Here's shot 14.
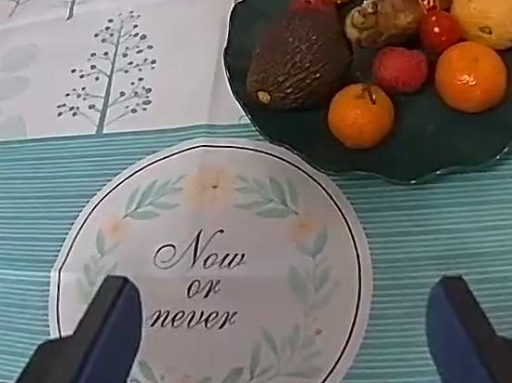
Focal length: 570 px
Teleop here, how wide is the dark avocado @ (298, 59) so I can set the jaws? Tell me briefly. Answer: 6 centimeters, roughly.
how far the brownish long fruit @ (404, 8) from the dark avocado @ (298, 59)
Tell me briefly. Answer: Around 8 centimeters, point to point.
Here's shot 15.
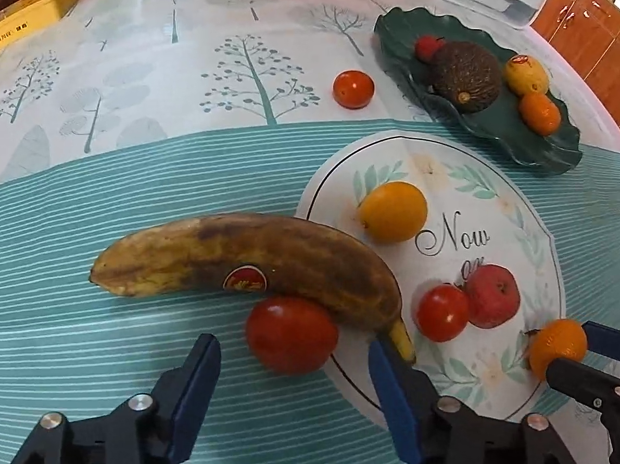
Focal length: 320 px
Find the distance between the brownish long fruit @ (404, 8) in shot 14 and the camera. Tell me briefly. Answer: It's roughly 35 centimeters from the lens.
